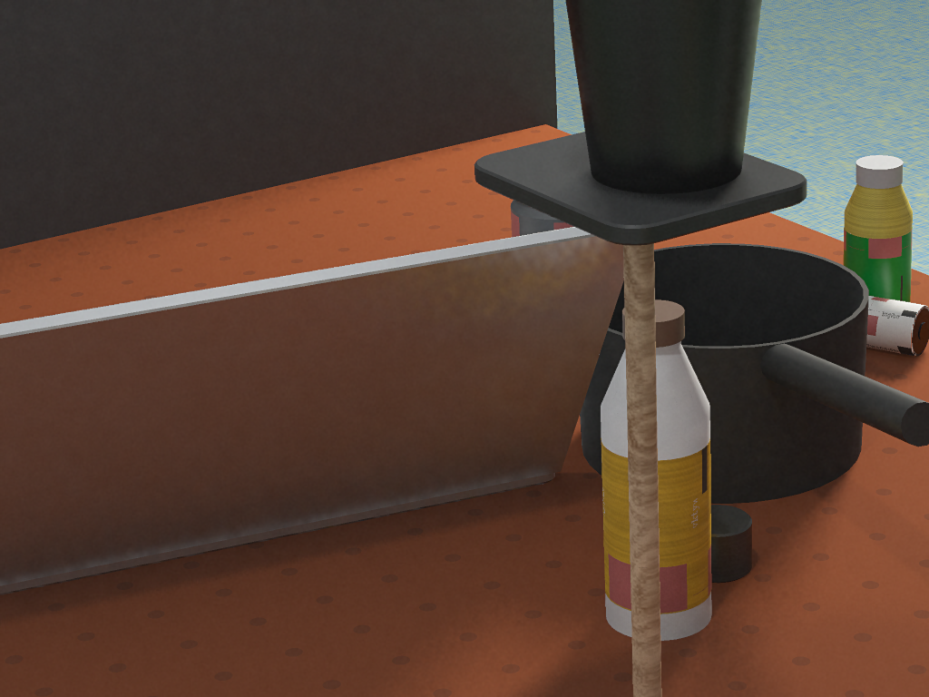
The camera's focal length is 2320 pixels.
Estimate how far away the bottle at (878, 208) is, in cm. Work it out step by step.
Real size ≈ 9.2 cm
Edges: (878, 155), (878, 297)
Size in the image = 297 - 155 = 142 px
Distance = focal length * real size / size in the image = 2320 * 9.2 / 142 = 150.3 cm
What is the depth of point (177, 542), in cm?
125.6
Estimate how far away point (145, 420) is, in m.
1.152
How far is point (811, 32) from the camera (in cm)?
462.6
